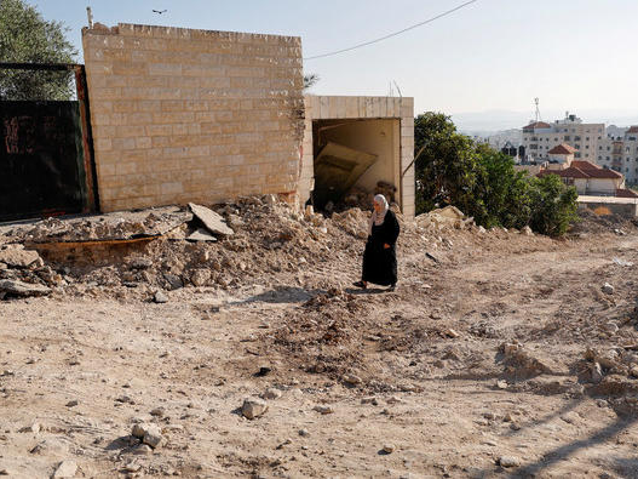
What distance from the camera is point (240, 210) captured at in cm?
902

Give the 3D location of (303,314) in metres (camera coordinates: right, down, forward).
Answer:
(-0.18, 0.84, 6.30)

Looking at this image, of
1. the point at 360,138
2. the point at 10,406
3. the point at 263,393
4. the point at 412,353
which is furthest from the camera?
the point at 360,138

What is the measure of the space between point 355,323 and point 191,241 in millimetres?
2807

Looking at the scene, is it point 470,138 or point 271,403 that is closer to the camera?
point 271,403

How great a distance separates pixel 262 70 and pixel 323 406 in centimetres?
687

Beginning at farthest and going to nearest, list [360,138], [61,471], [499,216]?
1. [499,216]
2. [360,138]
3. [61,471]

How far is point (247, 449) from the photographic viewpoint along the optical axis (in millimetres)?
3256

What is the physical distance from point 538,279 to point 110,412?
6.26 meters

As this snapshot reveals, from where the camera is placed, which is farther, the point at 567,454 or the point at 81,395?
the point at 81,395

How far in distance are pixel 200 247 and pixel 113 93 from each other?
8.27 feet

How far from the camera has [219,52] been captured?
8909 millimetres

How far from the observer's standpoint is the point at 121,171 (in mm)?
8133

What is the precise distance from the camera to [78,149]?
26.2ft

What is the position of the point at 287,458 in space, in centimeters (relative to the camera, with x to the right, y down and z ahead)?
(-17, 122, 313)

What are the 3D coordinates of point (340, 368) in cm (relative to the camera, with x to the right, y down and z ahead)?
(18, 108, 475)

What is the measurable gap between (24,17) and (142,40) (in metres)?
8.38

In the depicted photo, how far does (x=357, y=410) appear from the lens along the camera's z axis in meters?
3.83

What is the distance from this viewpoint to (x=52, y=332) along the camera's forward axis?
5.06 m

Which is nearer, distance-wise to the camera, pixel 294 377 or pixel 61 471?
pixel 61 471

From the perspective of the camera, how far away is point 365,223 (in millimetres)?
10160

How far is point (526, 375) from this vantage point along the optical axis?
426 cm

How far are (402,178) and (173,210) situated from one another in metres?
5.68
